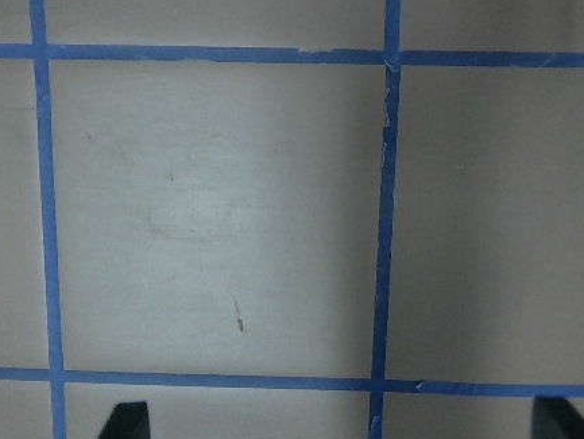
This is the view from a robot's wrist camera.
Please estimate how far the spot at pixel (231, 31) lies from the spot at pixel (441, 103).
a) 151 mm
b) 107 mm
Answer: a) 151 mm
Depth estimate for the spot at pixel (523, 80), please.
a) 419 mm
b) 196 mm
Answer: a) 419 mm
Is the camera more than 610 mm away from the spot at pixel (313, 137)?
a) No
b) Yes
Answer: a) No
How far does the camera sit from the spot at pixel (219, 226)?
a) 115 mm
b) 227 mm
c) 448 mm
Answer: c) 448 mm
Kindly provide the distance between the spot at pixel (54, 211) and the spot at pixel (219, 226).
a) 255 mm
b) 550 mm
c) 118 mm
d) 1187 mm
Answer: c) 118 mm
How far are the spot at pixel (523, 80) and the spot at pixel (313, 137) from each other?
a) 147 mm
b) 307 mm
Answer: a) 147 mm
